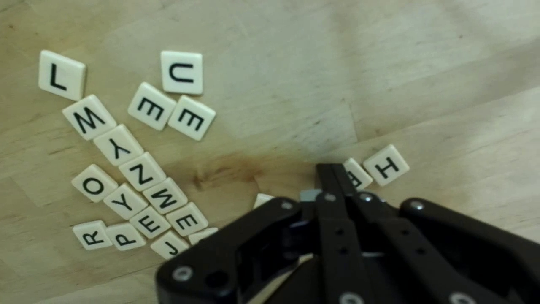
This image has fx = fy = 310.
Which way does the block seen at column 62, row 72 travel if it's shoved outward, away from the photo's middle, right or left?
left
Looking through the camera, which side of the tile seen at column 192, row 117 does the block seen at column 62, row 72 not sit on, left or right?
right
